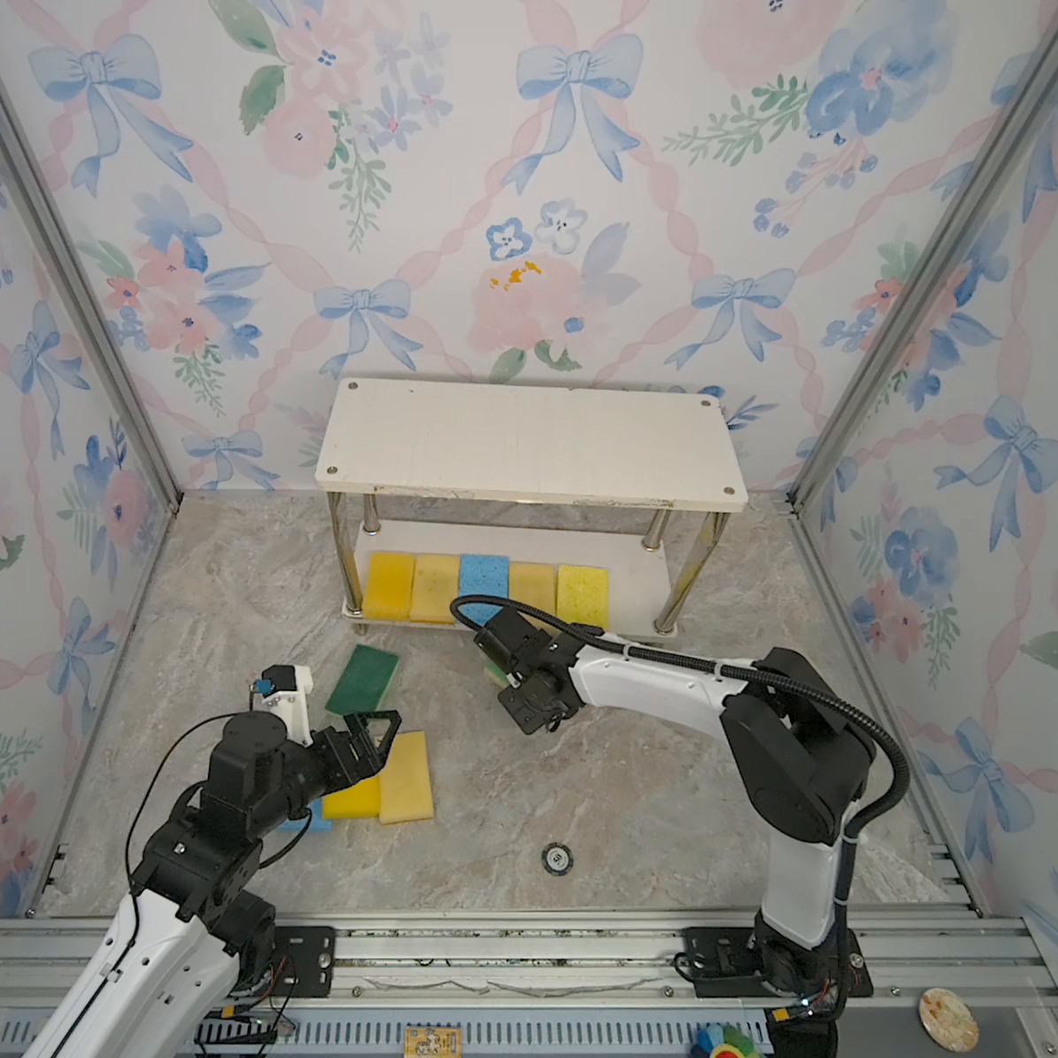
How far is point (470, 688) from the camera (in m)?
0.98
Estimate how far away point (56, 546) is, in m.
0.91
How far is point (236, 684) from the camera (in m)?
0.99
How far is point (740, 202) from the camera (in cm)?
87.3
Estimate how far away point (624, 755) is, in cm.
91.9
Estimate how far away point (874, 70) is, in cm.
75.9
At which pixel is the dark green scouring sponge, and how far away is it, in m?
(368, 672), 0.980 m
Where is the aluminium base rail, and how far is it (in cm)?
(518, 985), 74.4 cm
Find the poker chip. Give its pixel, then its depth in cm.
(555, 860), 83.0 cm
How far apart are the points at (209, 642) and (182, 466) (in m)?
0.37
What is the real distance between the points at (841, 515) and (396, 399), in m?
0.84
